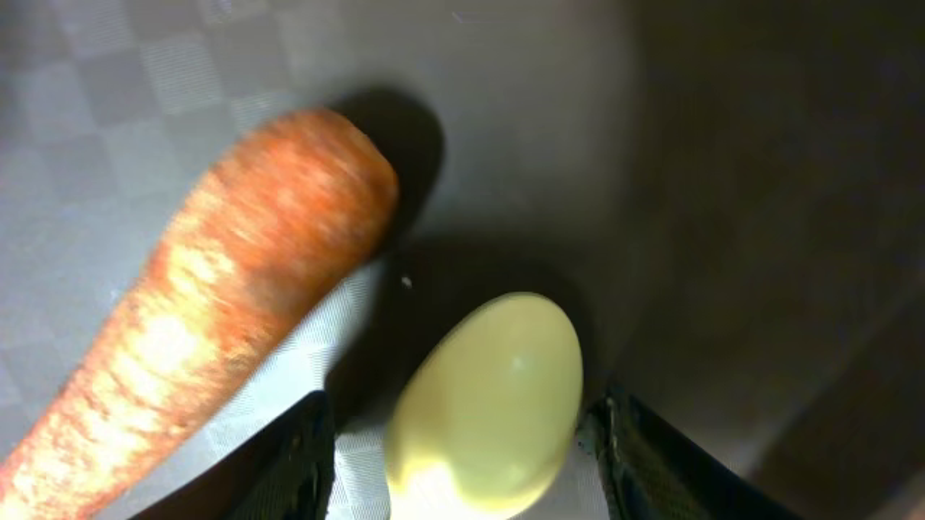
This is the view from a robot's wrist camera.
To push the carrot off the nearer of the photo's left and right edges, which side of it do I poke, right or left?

right

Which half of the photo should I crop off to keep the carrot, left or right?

right

